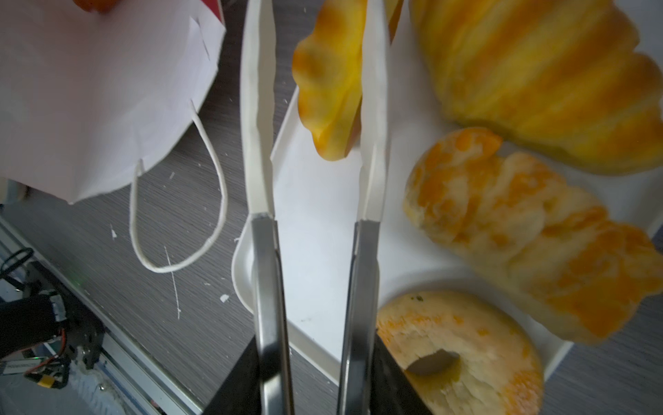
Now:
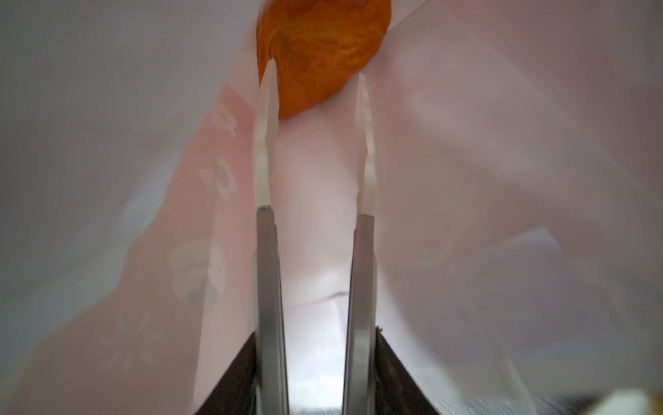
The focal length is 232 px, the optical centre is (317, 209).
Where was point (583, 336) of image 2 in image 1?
[287, 94]
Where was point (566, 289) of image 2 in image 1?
[277, 68]
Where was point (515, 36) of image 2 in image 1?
out of view
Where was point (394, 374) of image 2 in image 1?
on the gripper
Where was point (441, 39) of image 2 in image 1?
out of view
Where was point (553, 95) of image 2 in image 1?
out of view
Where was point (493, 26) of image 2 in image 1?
out of view
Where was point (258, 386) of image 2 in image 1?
on the gripper
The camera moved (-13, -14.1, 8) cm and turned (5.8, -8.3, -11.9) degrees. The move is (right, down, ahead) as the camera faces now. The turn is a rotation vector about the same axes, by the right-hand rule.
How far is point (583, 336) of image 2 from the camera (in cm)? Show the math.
Same point in image 1: (287, 94)
Lens distortion: small, but non-square pixels can throw off triangulation
Estimated depth ≈ 13.2 cm
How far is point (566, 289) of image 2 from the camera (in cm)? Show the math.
Same point in image 1: (277, 68)
Lens distortion: small, but non-square pixels can throw off triangulation
Estimated depth ≈ 13.7 cm
